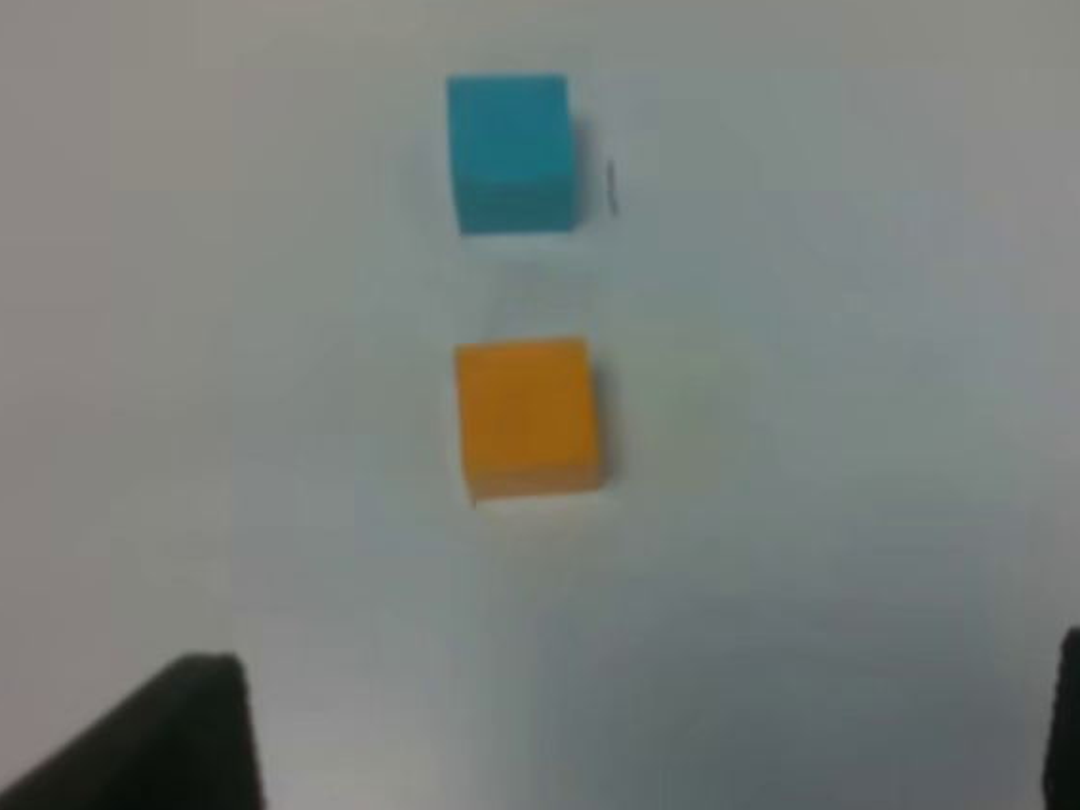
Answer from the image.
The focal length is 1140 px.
- the orange cube @ (x=526, y=418) grip opening: 4.1 centimetres
- the blue cube @ (x=507, y=149) grip opening: 4.0 centimetres
